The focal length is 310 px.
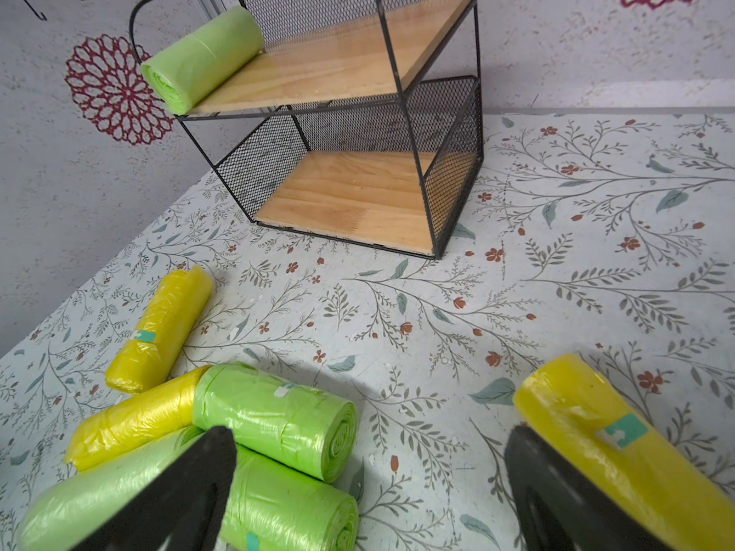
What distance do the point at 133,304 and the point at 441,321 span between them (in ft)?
1.481

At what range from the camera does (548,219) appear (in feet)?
1.000

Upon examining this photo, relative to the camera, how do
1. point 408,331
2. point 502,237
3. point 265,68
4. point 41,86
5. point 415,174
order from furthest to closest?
point 41,86
point 415,174
point 265,68
point 502,237
point 408,331

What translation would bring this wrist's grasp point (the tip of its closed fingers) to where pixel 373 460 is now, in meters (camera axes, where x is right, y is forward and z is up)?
(0.003, 0.138, -0.080)

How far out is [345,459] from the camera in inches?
9.22

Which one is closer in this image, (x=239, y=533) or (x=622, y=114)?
(x=239, y=533)

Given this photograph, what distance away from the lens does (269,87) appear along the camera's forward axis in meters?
0.288

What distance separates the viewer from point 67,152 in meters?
0.545

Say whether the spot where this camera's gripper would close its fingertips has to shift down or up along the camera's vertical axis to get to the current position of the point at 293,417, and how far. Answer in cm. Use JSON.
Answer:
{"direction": "down", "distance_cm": 4.4}

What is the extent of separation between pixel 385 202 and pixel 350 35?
0.164 m

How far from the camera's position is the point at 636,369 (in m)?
0.211

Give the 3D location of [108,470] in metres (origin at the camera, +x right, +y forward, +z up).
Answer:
(-0.207, 0.249, -0.145)

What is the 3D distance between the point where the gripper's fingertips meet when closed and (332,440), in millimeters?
137

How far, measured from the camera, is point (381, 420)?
9.76 inches

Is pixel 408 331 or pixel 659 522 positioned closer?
pixel 659 522

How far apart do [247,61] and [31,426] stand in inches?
19.27

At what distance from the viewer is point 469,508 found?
0.199 m

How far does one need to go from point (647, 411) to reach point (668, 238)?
0.145 metres

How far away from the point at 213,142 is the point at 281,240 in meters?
0.454

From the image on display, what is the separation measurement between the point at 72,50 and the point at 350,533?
30.37 inches

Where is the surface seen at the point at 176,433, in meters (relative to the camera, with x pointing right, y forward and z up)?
(-0.155, 0.253, -0.119)

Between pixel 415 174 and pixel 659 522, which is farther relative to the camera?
pixel 415 174

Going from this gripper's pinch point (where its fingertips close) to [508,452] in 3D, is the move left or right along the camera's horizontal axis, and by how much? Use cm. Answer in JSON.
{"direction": "right", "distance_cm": 4.3}

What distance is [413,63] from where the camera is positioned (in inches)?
8.28

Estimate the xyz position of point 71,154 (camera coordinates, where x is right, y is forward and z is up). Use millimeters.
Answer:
(-529, 550, 202)

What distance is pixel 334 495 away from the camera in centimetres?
19.5

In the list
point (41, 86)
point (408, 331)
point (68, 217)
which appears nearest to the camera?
point (408, 331)
